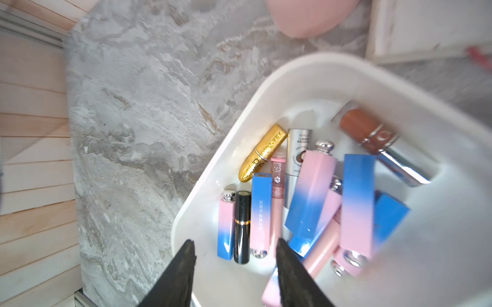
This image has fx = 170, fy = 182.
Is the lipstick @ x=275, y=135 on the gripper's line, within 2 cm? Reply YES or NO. NO
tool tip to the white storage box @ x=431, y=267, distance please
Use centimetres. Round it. 17 cm
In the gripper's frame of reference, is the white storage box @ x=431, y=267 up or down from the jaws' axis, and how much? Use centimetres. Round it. 5 cm down
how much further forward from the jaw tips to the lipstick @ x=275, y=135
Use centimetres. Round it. 10 cm
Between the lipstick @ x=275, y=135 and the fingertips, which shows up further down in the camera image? the fingertips
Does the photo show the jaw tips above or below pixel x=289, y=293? above
